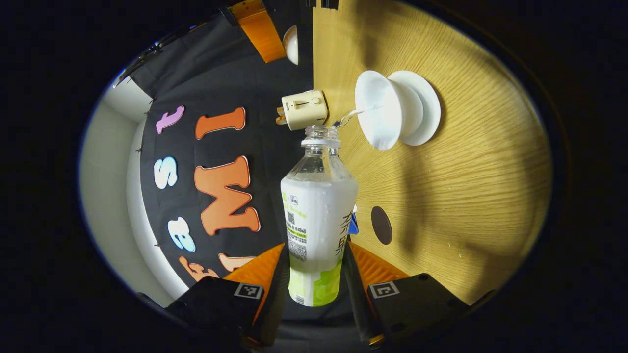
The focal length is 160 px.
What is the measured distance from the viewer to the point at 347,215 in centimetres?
10.0

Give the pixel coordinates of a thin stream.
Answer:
[350, 115]

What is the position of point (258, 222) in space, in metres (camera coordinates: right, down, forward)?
(-0.226, 0.204, 0.595)

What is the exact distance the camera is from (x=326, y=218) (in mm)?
93

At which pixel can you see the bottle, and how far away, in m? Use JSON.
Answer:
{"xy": [318, 215], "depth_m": 0.092}

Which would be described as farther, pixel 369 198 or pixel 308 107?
pixel 308 107

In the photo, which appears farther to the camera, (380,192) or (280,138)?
(280,138)

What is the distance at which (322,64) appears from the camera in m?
0.36

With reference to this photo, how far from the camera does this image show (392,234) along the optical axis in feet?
0.75

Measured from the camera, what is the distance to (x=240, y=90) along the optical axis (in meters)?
0.62

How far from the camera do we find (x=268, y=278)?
0.259 feet

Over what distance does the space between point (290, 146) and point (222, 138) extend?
1.089ft

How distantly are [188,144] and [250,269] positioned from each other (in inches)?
32.51

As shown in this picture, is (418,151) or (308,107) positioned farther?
(308,107)

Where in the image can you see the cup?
(380, 110)

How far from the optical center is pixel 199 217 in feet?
1.91

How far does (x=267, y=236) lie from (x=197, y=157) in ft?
1.74

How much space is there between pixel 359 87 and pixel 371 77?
0.089 ft

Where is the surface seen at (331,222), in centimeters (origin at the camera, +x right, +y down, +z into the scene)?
(1.1, 3.1, 9.4)

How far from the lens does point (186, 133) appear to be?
598mm
